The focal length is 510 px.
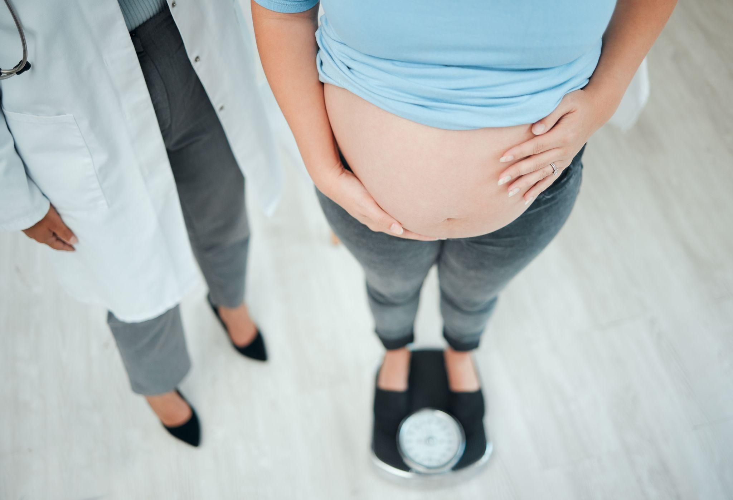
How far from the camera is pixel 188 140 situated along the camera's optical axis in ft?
3.17

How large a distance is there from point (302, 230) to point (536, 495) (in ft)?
3.24

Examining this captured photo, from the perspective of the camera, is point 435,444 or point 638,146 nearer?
point 435,444

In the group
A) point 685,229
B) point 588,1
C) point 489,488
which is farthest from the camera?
point 685,229

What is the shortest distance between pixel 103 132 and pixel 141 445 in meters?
0.89

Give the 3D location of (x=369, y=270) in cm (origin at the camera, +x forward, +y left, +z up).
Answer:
(95, -1, -4)

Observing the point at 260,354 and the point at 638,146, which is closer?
the point at 260,354

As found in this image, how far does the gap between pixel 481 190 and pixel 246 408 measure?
0.96 m

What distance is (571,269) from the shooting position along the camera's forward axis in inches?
59.9

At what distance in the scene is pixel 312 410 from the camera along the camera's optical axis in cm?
135

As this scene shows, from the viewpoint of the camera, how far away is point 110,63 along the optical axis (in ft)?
2.45

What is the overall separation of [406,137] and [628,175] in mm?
1283

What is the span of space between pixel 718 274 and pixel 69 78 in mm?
1654

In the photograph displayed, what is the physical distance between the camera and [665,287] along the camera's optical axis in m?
1.46

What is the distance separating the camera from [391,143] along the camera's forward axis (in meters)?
0.68

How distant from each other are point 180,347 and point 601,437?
106 centimetres

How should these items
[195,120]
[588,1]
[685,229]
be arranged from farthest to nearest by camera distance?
1. [685,229]
2. [195,120]
3. [588,1]

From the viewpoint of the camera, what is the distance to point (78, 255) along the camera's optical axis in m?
0.91

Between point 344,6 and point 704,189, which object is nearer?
point 344,6

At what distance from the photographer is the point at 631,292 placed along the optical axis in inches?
57.7

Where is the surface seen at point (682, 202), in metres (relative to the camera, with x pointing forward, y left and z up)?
(1.60, -0.99, 0.15)

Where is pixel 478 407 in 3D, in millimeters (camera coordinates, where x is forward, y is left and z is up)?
(1301, -286, -404)

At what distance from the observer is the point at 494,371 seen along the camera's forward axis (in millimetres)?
1390
